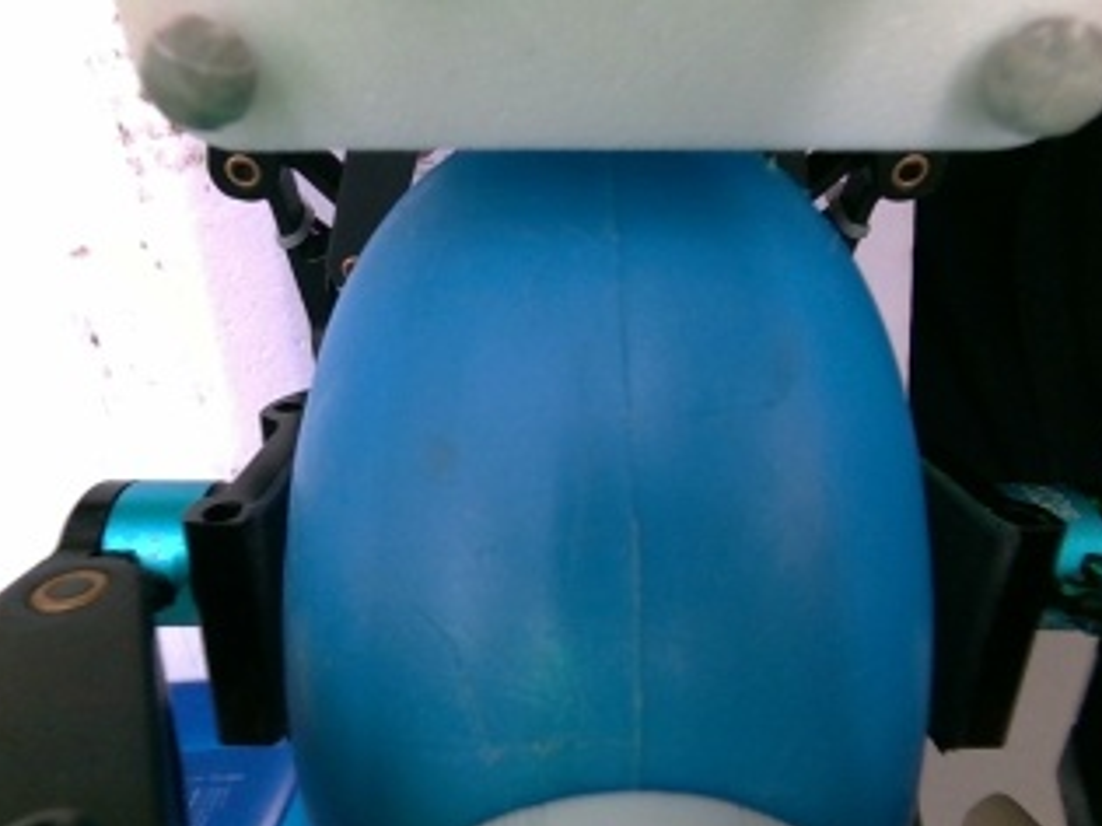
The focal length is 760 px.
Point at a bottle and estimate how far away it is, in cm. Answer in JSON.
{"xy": [617, 526], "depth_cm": 6.2}
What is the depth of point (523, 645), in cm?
6.2
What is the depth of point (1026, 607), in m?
0.078
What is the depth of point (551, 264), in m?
0.068
